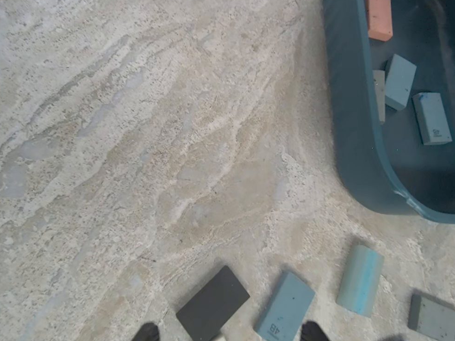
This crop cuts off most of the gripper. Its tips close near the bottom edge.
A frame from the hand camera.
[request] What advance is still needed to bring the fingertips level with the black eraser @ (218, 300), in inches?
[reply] 3.2
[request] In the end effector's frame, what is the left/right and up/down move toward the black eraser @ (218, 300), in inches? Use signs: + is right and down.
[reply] (-0.4, 3.2)
